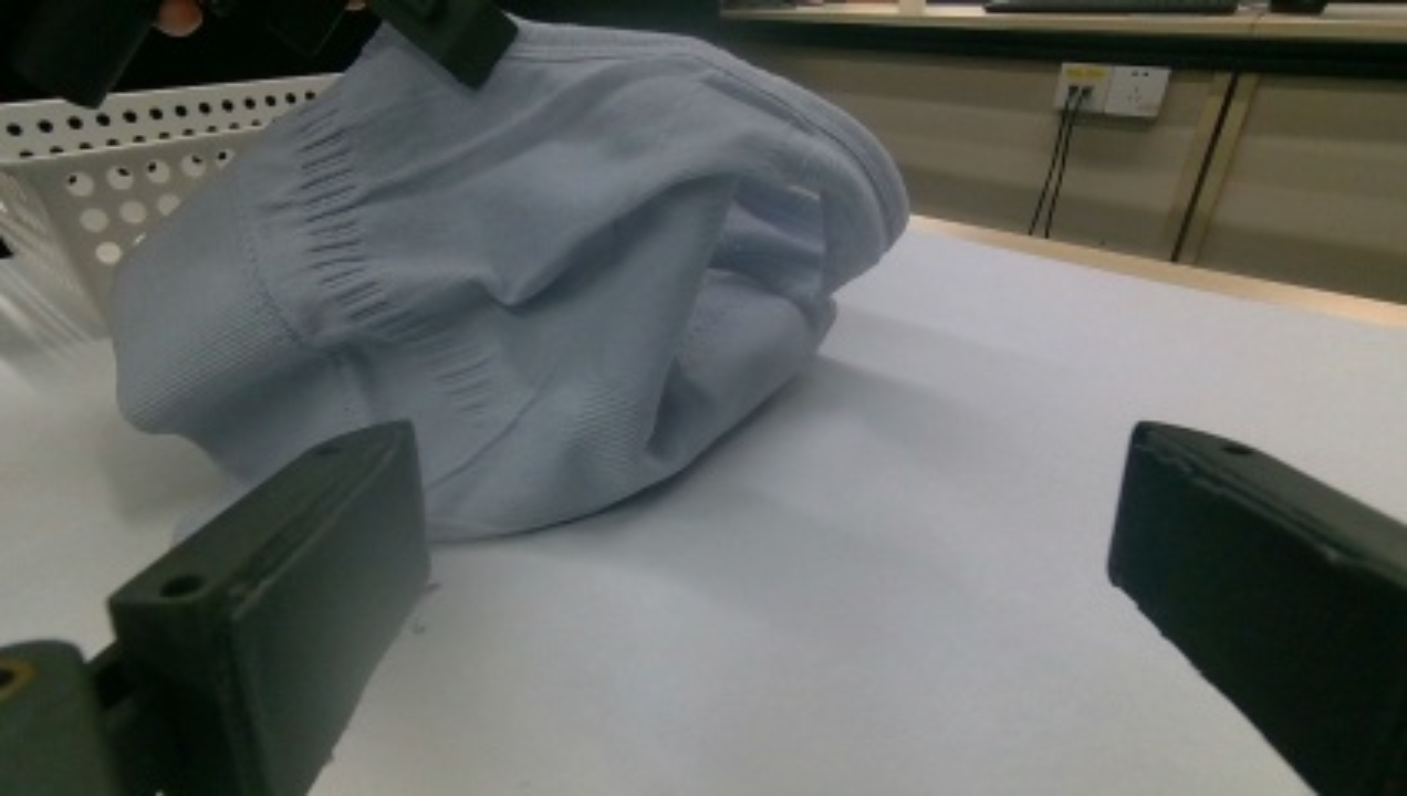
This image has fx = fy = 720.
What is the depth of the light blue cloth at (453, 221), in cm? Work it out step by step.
Real size ~ 15.8 cm
Opposite edges: (336, 84), (669, 475)
Size in pixels = sqrt((669 - 336)**2 + (475 - 84)**2) = 514 px
Distance = focal length * real size / size in pixels = 720 * 15.8 / 514 = 22.1 cm
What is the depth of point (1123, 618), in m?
0.189
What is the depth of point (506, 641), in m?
0.185
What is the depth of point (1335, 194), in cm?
113.4
